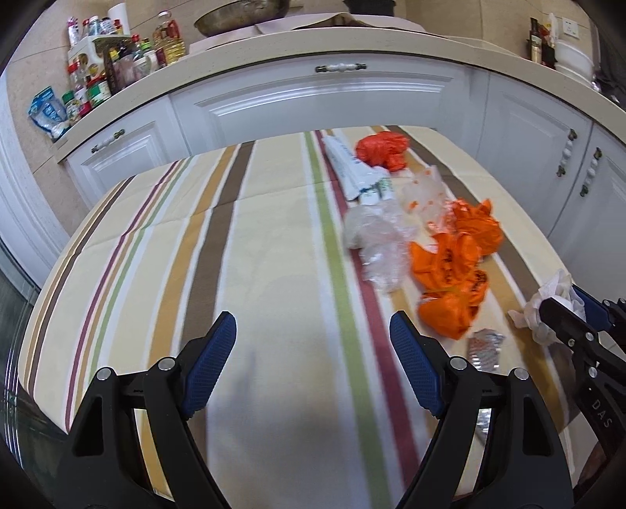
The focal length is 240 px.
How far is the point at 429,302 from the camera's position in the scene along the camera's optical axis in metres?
0.14

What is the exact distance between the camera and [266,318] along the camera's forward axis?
17.3 cm

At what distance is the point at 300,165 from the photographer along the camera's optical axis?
32.8 centimetres

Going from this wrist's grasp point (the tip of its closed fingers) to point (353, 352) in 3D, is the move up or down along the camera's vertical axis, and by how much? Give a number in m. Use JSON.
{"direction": "down", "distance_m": 0.030}

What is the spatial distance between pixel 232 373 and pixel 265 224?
15.0 centimetres

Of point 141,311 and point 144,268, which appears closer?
point 141,311

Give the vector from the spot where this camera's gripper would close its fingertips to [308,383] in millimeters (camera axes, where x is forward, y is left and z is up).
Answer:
(6, 4, -47)

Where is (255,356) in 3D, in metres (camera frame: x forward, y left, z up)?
(0.153, 0.041, -0.072)

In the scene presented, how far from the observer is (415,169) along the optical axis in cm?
29.2

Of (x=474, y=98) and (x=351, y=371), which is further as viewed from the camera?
(x=474, y=98)

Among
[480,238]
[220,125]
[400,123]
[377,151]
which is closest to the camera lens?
[480,238]

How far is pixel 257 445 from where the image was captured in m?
0.11

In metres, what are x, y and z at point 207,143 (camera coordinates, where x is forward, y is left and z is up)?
(0.512, 0.262, 0.269)

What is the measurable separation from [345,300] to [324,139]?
244mm

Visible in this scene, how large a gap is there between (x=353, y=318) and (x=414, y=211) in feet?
0.43

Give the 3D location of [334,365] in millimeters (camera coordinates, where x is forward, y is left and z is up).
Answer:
(143, -13, -73)

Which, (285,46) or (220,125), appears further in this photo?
(220,125)

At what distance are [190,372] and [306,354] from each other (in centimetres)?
9.5

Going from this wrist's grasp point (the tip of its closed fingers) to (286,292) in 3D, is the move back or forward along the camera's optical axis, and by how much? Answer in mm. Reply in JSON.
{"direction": "forward", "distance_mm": 57}

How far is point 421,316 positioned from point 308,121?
1.722 feet

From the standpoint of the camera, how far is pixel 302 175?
0.31 meters

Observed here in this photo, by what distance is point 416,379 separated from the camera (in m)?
0.08

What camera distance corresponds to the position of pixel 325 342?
0.16m

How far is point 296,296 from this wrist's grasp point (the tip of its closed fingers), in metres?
0.06

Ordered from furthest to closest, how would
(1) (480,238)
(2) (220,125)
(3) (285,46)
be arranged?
(2) (220,125)
(3) (285,46)
(1) (480,238)

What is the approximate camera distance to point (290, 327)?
0.545ft

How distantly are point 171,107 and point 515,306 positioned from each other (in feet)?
2.21
